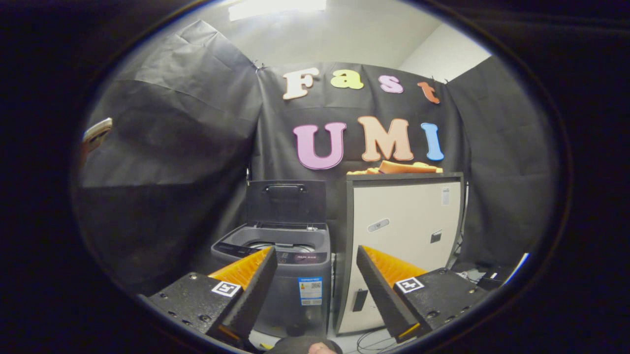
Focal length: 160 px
How far is the washing machine at (x=288, y=265) from me, looking through this camera, in centimetres?
~34.2 cm
How far is the spot at (x=213, y=183) from me, looking through this camera, in centimetres?
~57.0 cm
How far is the pale cabinet at (x=403, y=231) from me, looking through this camera, in centimetres?
~34.2 cm
How far is the spot at (x=317, y=149) from me, looking through this camera, in centimetres?
~87.6 cm
How far is the orange clothes at (x=396, y=168) from me, looking through this camera, in centimetres?
~36.1 cm
How far is the spot at (x=414, y=152) from me, looking through this camera, in centimetres?
~82.6 cm
Is the spot at (x=437, y=221) more than 77 cm from where the picture was taken? Reply YES or NO.
NO
